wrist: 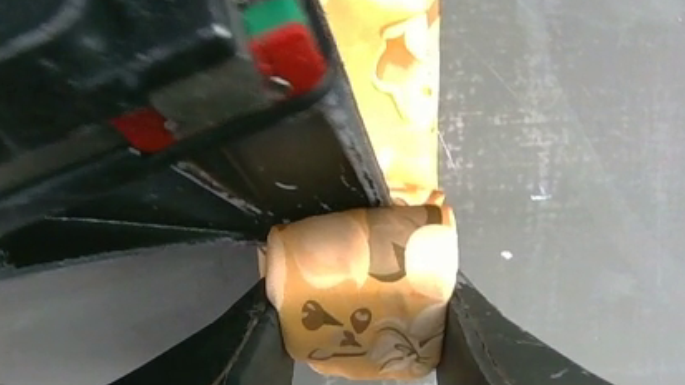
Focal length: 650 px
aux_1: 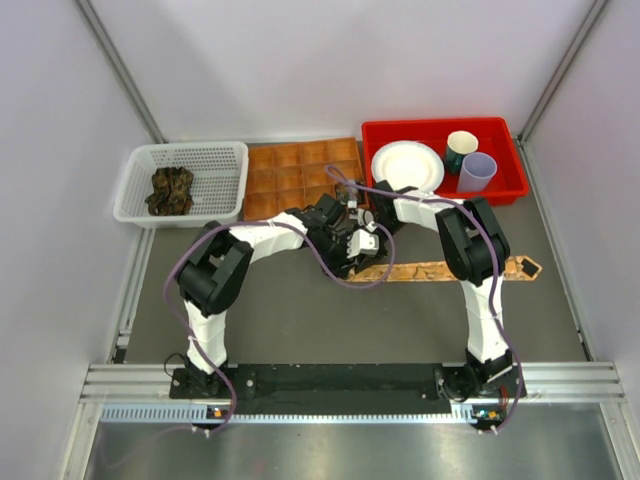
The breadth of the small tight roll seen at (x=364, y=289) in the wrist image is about 0.03 meters.
